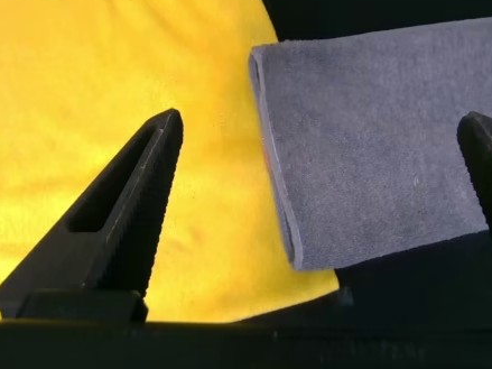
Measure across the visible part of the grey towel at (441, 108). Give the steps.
Actual span ≈ 18.2 cm
Opposite edges: (425, 26), (467, 233)
Span in pixels = √((467 - 425)² + (233 - 26)²) = 211 px
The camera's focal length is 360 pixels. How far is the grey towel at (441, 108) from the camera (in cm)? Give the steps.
Depth = focal length · actual span / span in pixels = 360 · 18.2 / 211 = 31.1 cm
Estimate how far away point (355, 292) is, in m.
0.279
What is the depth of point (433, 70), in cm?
31.4
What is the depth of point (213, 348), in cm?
5.2
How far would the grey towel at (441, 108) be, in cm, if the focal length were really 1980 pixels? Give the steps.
Depth = focal length · actual span / span in pixels = 1980 · 18.2 / 211 = 170.8 cm
